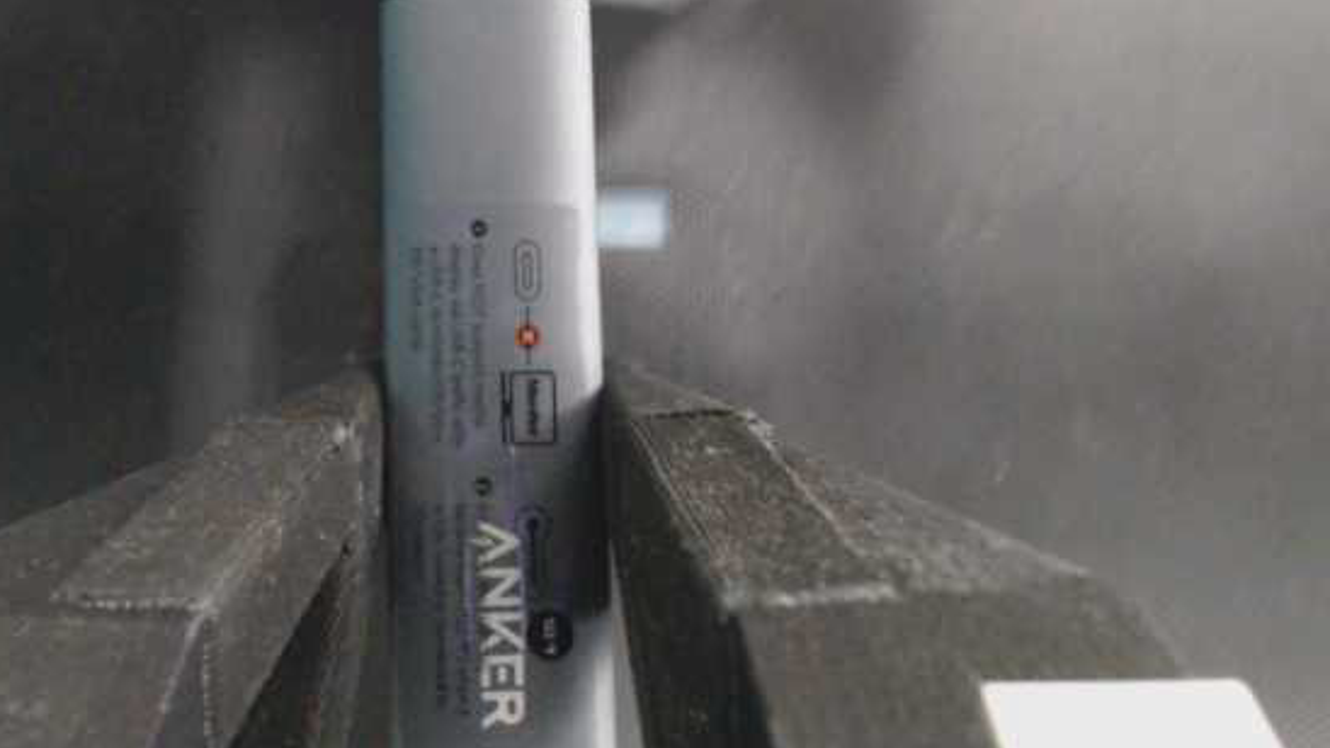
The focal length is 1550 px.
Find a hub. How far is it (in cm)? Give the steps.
Position in the image: (493, 227)
Opposite edges: (385, 431), (592, 426)
Span in the image = sqrt((592 - 385)**2 + (431 - 426)**2) = 207 px
True span ~ 1.9 cm
Depth = focal length * true span / span in the image = 1550 * 1.9 / 207 = 14.2 cm
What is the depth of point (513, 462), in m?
0.14
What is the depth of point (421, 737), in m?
0.14
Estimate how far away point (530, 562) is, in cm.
14.2
